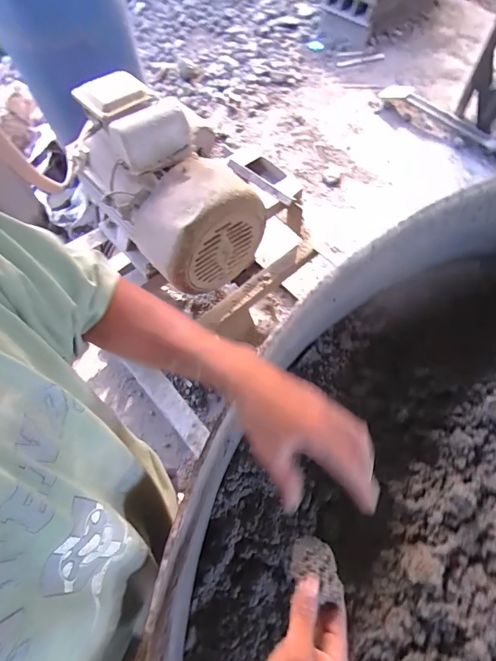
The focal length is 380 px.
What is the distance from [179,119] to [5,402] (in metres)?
0.627

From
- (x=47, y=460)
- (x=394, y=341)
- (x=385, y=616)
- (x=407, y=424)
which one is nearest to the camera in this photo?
(x=47, y=460)

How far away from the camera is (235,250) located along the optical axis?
2.642ft

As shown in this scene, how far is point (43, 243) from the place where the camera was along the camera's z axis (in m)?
0.333

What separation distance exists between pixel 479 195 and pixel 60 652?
0.684 meters

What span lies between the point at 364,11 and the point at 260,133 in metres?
0.955

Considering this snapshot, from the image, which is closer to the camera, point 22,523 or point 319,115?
point 22,523

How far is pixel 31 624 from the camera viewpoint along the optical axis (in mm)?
220

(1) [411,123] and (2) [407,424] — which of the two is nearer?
(2) [407,424]

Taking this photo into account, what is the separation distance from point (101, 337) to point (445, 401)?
518mm

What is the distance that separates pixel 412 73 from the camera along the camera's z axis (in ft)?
7.411

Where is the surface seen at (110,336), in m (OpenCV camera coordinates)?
(-0.148, 0.006, 0.410)

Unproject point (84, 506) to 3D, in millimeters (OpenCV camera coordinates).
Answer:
(-118, 128, 277)

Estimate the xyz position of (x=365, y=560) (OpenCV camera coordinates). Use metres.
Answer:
(0.170, 0.333, 0.553)

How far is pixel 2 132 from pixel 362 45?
80.76 inches

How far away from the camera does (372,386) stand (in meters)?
0.668

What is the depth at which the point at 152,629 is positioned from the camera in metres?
0.342

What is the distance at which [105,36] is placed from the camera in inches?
54.88

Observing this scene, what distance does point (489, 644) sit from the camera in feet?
1.567

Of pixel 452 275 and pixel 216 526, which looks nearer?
pixel 216 526

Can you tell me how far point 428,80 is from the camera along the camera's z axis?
2259 millimetres

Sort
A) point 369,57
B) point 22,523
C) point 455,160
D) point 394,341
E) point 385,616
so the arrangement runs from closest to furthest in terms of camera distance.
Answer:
point 22,523, point 385,616, point 394,341, point 455,160, point 369,57

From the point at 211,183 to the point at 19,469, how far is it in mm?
596
